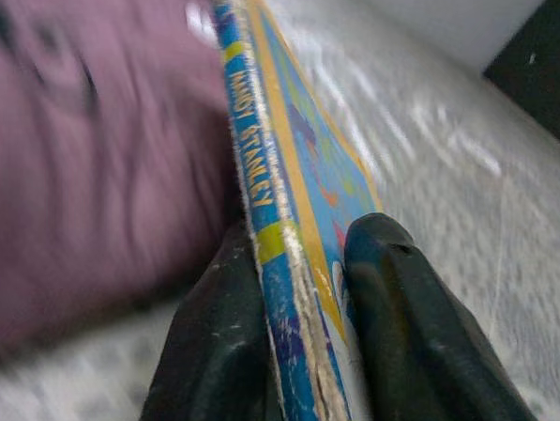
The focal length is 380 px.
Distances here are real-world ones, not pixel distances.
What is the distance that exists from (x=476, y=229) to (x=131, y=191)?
279 millimetres

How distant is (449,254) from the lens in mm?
254

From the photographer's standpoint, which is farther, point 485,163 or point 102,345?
point 485,163

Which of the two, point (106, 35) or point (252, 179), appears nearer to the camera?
point (252, 179)

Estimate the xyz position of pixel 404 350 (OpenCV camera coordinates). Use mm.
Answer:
(20, 23, 62)

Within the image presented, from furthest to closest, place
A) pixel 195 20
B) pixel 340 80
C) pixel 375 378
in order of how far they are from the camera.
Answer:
1. pixel 340 80
2. pixel 195 20
3. pixel 375 378

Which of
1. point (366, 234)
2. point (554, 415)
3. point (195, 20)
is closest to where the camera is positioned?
point (366, 234)

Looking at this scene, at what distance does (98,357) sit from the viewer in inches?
4.27

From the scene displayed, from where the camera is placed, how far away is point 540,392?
195 mm

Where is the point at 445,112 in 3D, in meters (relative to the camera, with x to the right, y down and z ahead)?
(0.242, -0.144, 0.557)

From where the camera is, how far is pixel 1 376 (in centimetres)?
9.7

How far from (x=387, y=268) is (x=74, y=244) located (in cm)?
7.3

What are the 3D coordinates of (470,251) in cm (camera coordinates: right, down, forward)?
(13.6, 2.9, 27.1)

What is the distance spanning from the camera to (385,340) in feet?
0.219

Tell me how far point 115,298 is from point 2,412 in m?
0.034

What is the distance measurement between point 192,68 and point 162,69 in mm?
24

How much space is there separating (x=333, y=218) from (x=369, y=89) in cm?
38.7

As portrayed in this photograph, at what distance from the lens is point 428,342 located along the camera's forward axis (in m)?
0.059

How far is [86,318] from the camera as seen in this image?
0.338 ft

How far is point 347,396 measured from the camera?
0.060m

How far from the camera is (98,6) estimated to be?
0.700 ft

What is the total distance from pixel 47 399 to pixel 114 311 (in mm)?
27
